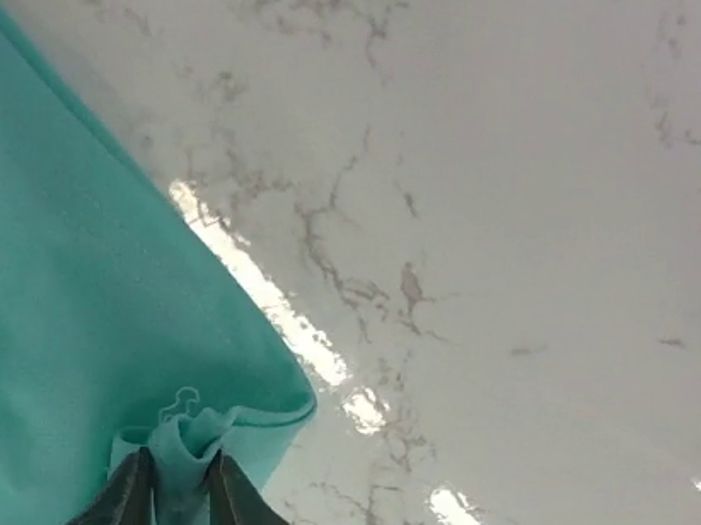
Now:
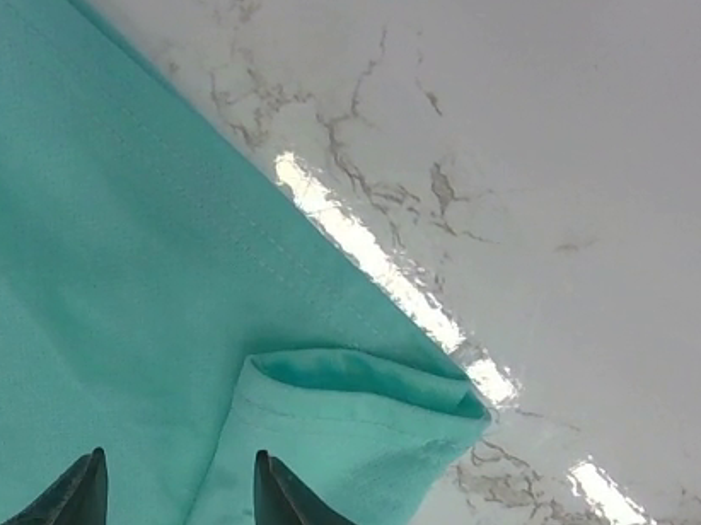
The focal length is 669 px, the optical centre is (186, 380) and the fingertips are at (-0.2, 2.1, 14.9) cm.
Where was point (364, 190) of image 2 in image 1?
[335, 284]
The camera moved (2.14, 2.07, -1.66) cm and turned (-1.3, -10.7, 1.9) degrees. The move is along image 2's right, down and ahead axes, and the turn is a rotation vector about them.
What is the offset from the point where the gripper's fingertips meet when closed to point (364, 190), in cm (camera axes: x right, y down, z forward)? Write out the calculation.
Match in image 1: (335, 284)
Lens distortion: small
Without the rotation = (335, 284) rotated by (1.3, 10.7, -1.9) degrees = (470, 255)
Shift in x = 470 − 364 = 106 px
Pixels from centre = 470 − 186 = 284 px
Depth = (focal length × move right − pixels from centre × move ahead) ÷ shift = (669 × 2.14 − 284 × (-1.66)) ÷ 106 = (1431.66 − (-471.44)) ÷ 106 = 1903.1 ÷ 106 = 18.0 cm
Right of the camera = (x − centre x) × depth ÷ focal length = (364 − 186) × 18.0 ÷ 669 = 4.8 cm
Down from the camera = (y − centre y) × depth ÷ focal length = (190 − 380) × 18.0 ÷ 669 = -5.1 cm
Offset = (right, down, depth) − fingertips = (4.8, -5.1, 18.0) − (-0.2, 2.1, 14.9) = (5.0, -7.2, 3.1) cm
Between the fingers? no
